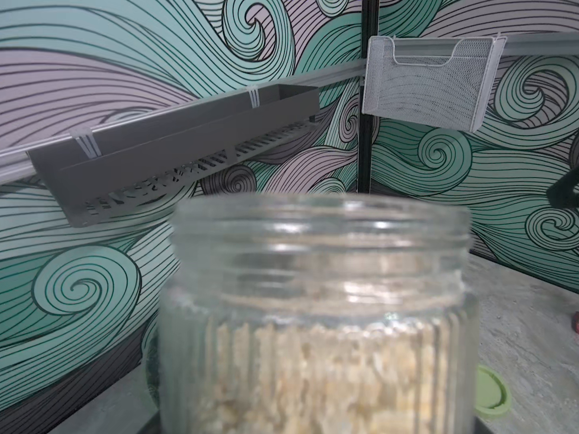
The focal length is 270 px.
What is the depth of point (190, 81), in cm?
44.8
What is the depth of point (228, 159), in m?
0.38
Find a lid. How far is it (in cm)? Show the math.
Pixel: (493, 392)
Opposite edges: (492, 418), (494, 371)
Span in the image = √((494 - 492)² + (418 - 371)²) = 47 px
Real span ≈ 7.1 cm
Distance from the camera = focal length · real span / span in the image = 270 · 7.1 / 47 = 40.8 cm
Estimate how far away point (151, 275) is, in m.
0.53
